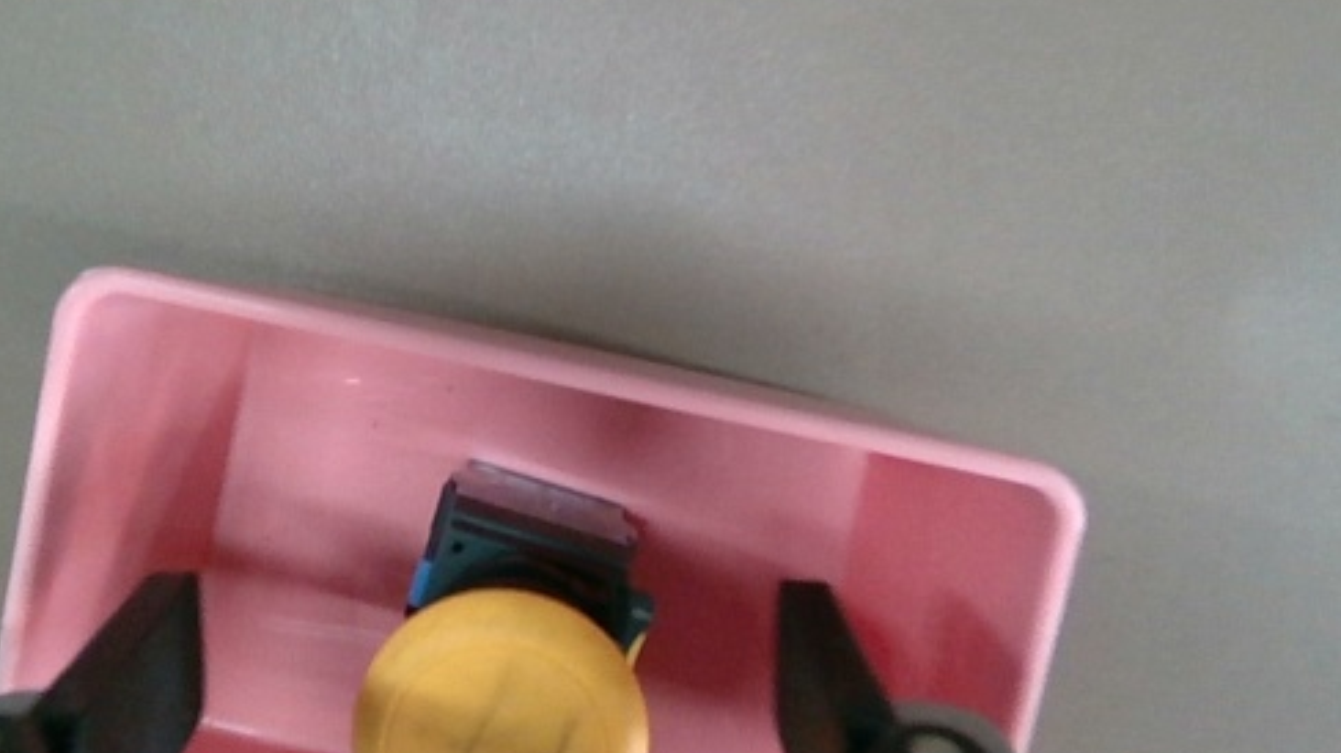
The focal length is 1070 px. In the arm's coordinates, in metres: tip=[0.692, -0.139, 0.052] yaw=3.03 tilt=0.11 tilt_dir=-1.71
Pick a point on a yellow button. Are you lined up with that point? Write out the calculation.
Yellow button: at (504, 748)
Going straight down, the gripper lands at: (497, 613)
Offset right in the image ~ 0.003 m
Offset up in the image ~ -0.008 m
Image right, in the arm's axes = (cos(yaw), sin(yaw)) = (cos(3.03), sin(3.03)) = (-0.994, 0.111)
Image up, in the arm's axes = (-sin(yaw), cos(yaw)) = (-0.111, -0.994)
Move = offset right * image right + offset up * image up = 0.003 * (-0.994, 0.111) + (-0.008) * (-0.111, -0.994) = (-0.002, 0.008) m
Goal = tip + move = (0.692, -0.139) + (-0.002, 0.008) = (0.690, -0.131) m
Distance to move = sqrt((-0.002)**2 + 0.008**2) = 0.008 m
Lined up (within 0.02 m)? 0.008 < 0.02, so yes
